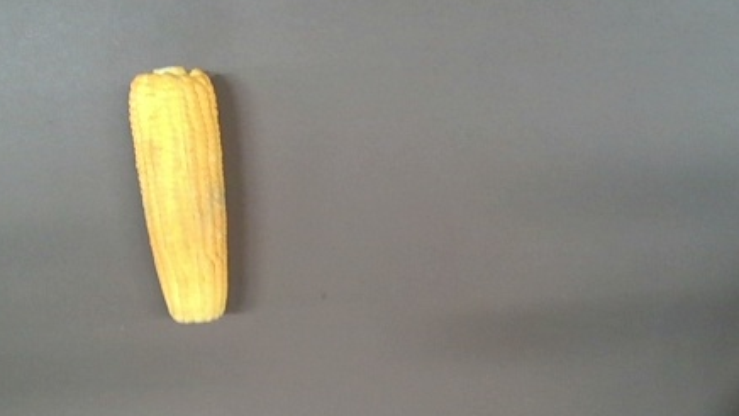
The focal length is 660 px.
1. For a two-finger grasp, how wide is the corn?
That'd be about 4.8 cm.
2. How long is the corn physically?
15.3 cm end to end.
